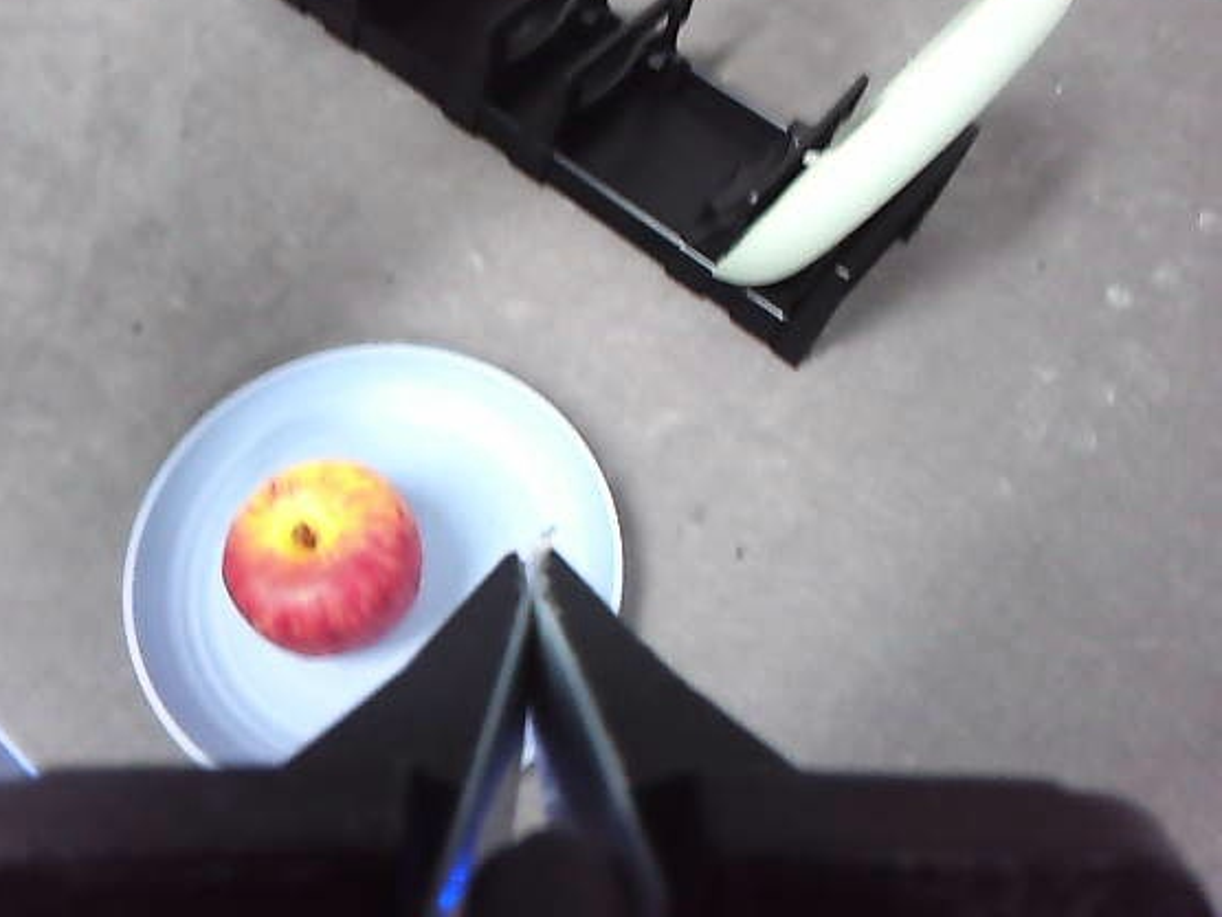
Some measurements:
> If a crop mistakenly cut the apple out of the photo, which half was kept, right or left?
Right.
> After spinning the image a full circle, would the apple lie right or left of centre?
Left.
> Is there more horizontal room between the green plate at pixel (915, 113) and the right edge of the photo than between it and the left edge?
No.
